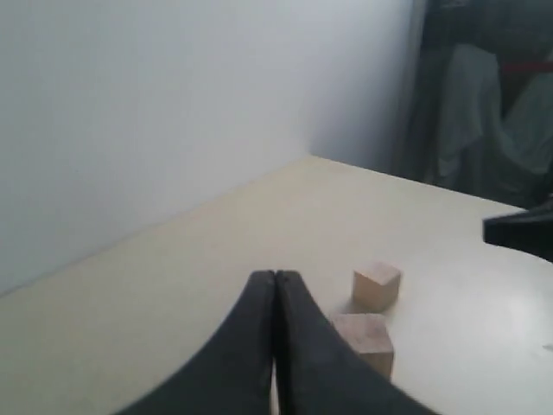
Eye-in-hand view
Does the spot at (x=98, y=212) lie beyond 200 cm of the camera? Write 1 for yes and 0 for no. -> 0
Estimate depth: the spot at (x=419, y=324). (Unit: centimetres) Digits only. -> 57
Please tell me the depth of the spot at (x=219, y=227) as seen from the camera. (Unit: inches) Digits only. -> 32
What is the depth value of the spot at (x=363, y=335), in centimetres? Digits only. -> 48
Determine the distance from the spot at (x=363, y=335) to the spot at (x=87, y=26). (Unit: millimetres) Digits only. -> 571
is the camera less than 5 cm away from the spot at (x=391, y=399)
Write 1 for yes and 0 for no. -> 0
